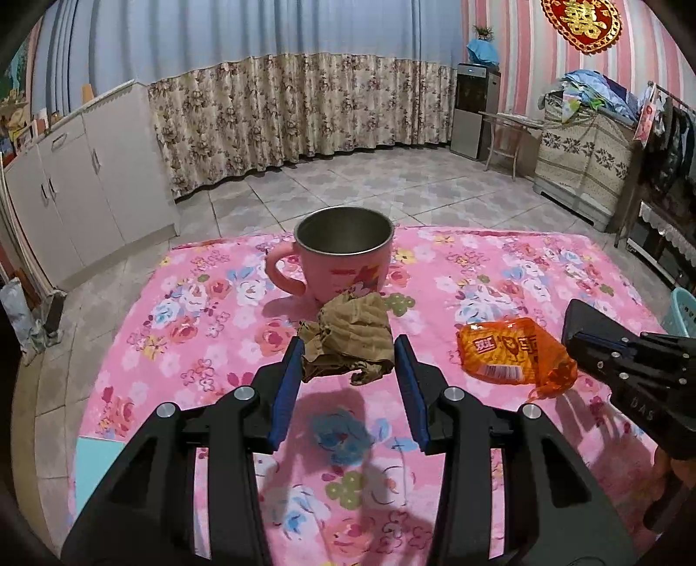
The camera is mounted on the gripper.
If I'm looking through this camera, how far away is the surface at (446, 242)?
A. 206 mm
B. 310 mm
B
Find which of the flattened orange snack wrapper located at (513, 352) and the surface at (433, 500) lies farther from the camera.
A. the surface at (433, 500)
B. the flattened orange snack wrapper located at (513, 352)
B
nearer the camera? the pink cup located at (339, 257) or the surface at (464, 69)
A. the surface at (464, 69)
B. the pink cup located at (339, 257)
B
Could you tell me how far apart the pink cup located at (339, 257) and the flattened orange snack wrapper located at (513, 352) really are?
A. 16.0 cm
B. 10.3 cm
A
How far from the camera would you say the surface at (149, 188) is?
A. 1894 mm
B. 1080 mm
B
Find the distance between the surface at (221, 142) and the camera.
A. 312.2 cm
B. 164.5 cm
B
